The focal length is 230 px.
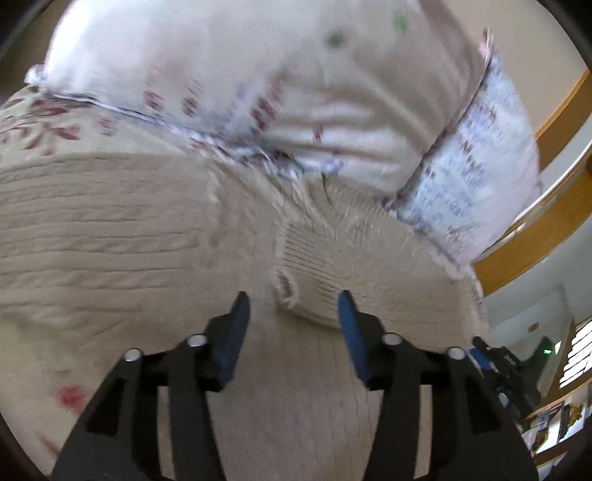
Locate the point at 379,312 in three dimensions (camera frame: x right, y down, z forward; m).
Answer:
(0.078, 0.064, 0.190)

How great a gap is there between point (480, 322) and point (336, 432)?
1.797 feet

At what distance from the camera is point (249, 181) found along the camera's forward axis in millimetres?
191

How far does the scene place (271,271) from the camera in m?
0.15

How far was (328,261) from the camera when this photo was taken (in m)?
0.19

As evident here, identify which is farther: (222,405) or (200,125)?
(200,125)

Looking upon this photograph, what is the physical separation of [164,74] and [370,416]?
0.997 feet

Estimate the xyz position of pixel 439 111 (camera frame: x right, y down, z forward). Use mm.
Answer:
(182, -163, 207)

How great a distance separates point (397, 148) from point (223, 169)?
188 mm

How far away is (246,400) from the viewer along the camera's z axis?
0.306 feet

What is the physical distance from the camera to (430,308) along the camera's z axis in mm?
254

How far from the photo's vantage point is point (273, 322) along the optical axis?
129 millimetres

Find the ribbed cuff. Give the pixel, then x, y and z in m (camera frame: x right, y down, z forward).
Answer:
(296,292), at (0.001, 0.035, 0.151)

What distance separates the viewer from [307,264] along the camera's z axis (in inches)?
6.74

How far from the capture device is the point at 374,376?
64mm

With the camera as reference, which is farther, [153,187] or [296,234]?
[296,234]

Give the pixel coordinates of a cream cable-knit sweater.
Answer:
(111, 229)

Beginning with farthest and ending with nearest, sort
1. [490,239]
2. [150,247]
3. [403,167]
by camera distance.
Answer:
[490,239]
[403,167]
[150,247]

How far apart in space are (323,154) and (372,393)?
221mm
